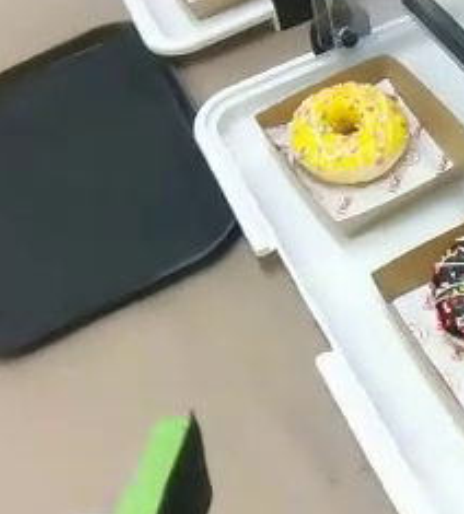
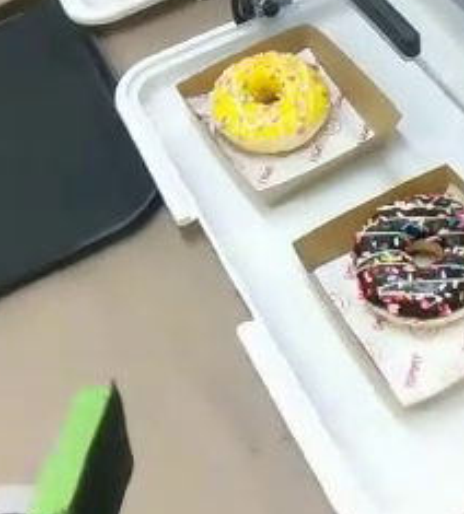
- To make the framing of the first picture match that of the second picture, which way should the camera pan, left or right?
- Right.
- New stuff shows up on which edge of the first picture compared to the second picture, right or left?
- Left.
